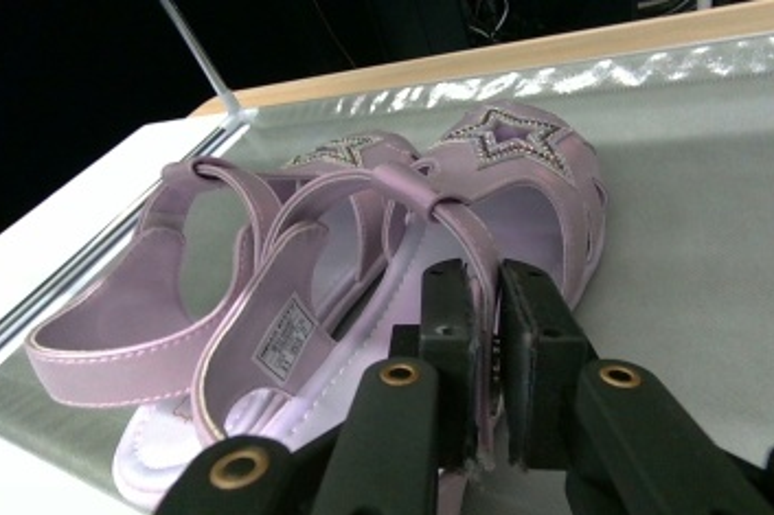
how far is the small white label seen at column 283, row 342 from the shelved sandal seen at column 520, row 161 in real life
=> 3.1 inches
Work out how far the small white label is from the camera's viewpoint.
=> 4.4 inches
Give me the longest visible dimension of the small white label.
=> 0.6 inches
